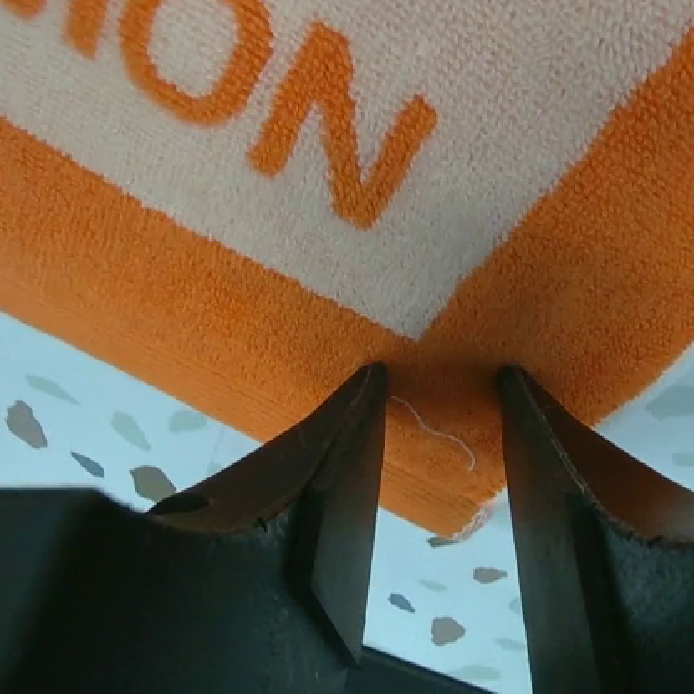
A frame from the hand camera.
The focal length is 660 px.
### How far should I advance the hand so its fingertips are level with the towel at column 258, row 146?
About 19 millimetres.

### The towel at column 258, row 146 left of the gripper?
Yes.

